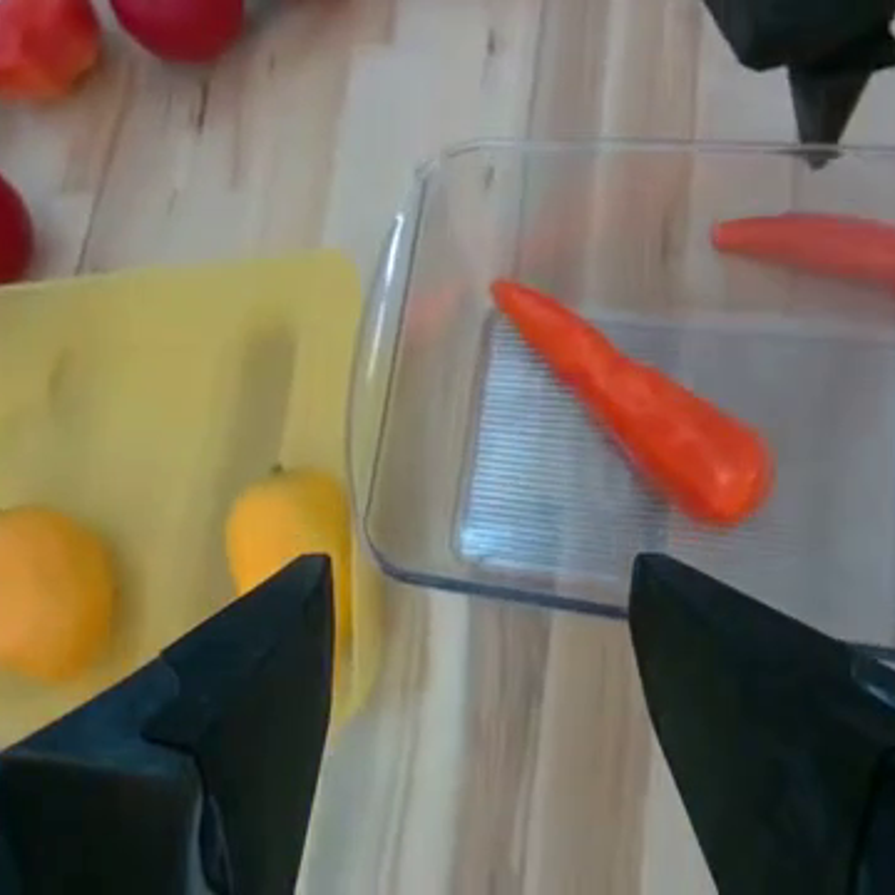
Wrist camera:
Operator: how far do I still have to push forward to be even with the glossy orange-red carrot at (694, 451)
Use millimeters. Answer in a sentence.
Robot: Only counting the approach direction, the glossy orange-red carrot at (694, 451) is forward of the fingertip plane by 199 mm.
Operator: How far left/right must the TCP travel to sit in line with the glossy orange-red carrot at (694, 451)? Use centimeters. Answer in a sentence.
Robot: To line the gripper up with the glossy orange-red carrot at (694, 451), it needs to move 10.1 cm right.
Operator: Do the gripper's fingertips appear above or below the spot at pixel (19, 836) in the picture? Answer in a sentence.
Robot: In the picture, the gripper's fingertips are above the spot at pixel (19, 836).
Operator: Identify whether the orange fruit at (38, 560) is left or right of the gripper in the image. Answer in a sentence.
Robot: From the hand's current position, the orange fruit at (38, 560) is to the left.
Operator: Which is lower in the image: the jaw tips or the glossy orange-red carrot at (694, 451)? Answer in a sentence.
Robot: The jaw tips are lower in the image.
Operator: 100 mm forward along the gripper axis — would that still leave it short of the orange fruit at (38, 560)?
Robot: yes
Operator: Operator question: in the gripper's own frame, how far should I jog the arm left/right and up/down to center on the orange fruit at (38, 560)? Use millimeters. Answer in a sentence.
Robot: To line the gripper up with the orange fruit at (38, 560) in its own frame, it should move 165 mm left and 100 mm down.
